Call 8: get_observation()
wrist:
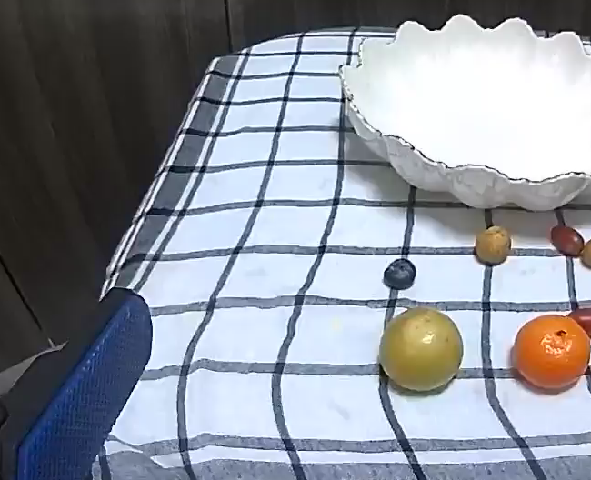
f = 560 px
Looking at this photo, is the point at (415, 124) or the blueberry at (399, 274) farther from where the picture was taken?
The point at (415, 124)
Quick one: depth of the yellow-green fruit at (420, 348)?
11.7 inches
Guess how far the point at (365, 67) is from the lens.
19.8 inches
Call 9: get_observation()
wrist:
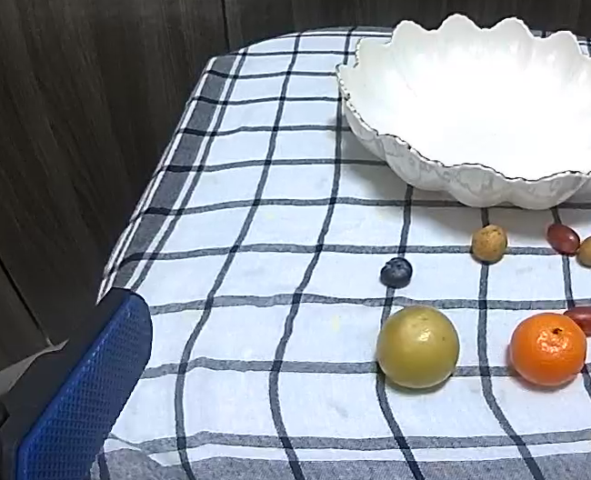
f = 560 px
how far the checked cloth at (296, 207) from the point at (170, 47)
13.8 inches
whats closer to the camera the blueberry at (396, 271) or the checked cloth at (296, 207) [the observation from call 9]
The blueberry
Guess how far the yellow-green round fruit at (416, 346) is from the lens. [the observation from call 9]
11.7 inches
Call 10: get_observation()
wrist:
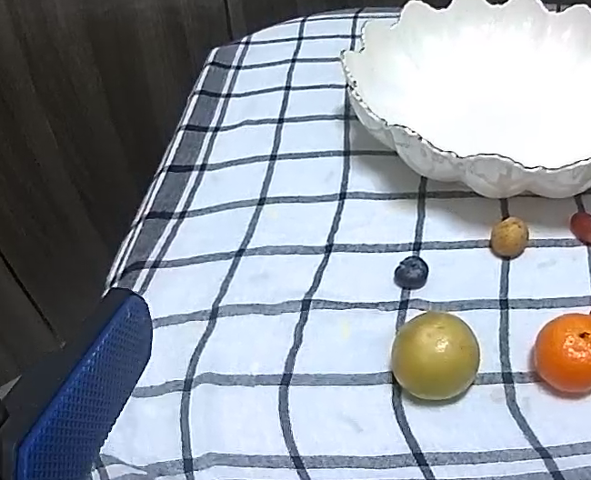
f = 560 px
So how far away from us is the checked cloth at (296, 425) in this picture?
11.7 inches
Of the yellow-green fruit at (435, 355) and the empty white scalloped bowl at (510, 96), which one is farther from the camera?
The empty white scalloped bowl
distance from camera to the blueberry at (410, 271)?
13.8 inches
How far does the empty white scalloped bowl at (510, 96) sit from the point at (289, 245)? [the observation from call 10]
10.2 inches
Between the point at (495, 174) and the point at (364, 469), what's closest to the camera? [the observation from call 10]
The point at (364, 469)
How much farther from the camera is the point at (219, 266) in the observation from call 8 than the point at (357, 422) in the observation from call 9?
3.7 inches
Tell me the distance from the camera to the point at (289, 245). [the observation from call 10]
15.5 inches
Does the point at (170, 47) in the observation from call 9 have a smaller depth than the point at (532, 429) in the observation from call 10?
No
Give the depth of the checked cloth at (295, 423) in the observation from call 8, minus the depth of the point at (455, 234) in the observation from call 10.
-2.9 inches
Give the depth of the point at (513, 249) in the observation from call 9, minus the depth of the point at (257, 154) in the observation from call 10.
-3.1 inches
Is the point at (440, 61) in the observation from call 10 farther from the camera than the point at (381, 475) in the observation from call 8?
Yes
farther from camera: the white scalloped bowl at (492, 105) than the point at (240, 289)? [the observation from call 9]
Yes
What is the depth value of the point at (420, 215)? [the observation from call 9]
17.0 inches
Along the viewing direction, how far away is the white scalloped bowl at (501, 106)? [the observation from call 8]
20.7 inches
